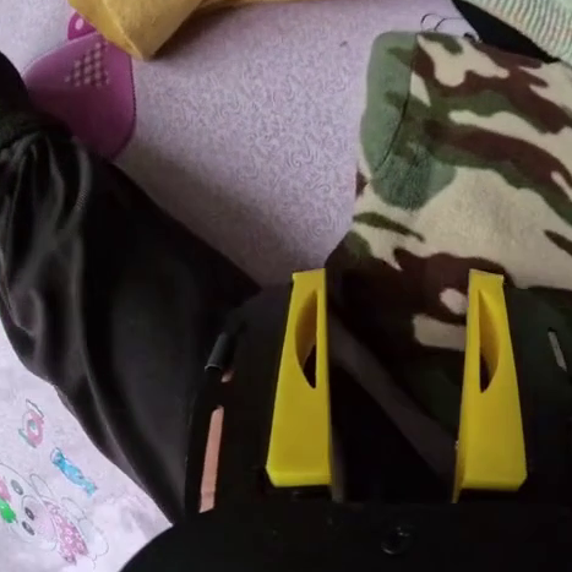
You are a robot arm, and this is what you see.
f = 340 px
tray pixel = not visible
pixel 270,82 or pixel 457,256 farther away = pixel 270,82
